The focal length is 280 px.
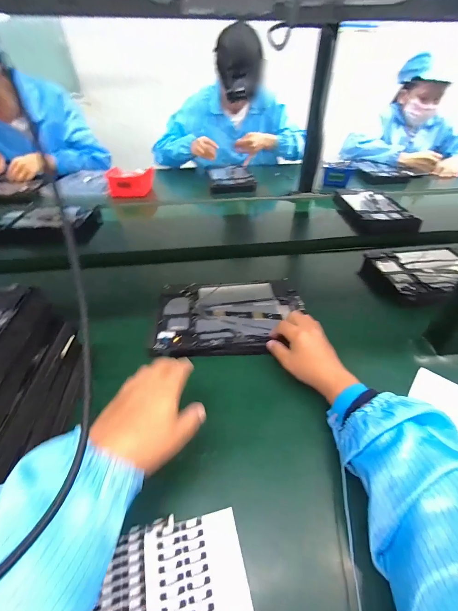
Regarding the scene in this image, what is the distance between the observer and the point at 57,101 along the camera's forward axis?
1.030m

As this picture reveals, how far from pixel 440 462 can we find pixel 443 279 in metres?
0.399

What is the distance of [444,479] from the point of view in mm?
210

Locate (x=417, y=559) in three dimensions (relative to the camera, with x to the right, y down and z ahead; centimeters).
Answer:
(13.2, 17.6, 18.4)

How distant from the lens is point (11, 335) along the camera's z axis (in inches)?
10.67

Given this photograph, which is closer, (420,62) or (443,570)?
(443,570)

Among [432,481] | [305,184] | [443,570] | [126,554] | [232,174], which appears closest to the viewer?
[443,570]

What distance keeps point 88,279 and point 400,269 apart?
0.748 meters

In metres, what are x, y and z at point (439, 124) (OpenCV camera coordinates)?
(0.899, -0.770, 1.154)

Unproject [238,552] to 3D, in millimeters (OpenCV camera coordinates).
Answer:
(9, 218, 239)

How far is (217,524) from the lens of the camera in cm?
25.3

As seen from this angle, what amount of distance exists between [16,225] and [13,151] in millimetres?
642

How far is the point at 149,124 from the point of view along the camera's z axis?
6.996 ft

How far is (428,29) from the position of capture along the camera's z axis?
1.129 meters

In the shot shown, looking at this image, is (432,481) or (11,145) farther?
(11,145)

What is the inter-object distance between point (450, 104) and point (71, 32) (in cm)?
191.1

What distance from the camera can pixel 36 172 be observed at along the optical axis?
1.042 meters

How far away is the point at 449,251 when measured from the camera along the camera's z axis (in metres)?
0.585

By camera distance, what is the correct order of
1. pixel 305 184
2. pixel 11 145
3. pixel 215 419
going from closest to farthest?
pixel 215 419
pixel 305 184
pixel 11 145

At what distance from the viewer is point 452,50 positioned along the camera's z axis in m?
1.103

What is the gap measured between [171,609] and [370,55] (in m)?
1.965

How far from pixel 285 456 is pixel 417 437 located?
131 millimetres

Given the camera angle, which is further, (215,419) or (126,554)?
(215,419)
